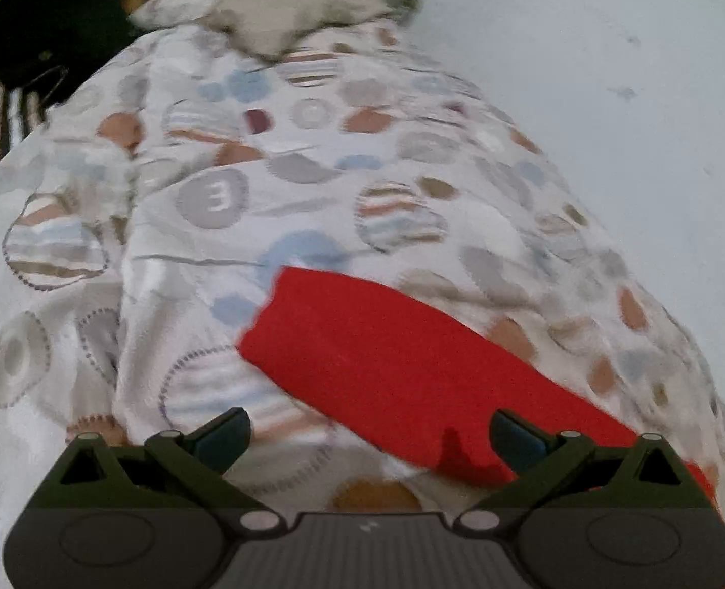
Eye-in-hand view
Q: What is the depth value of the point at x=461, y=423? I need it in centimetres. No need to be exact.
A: about 19 centimetres
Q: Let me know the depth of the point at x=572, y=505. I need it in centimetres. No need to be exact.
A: about 6 centimetres
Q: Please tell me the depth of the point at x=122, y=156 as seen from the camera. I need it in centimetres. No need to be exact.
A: about 26 centimetres
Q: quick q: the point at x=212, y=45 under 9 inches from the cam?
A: no
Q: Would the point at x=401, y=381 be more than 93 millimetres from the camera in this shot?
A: yes
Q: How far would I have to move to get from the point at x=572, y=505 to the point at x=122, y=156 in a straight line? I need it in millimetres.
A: about 365 millimetres
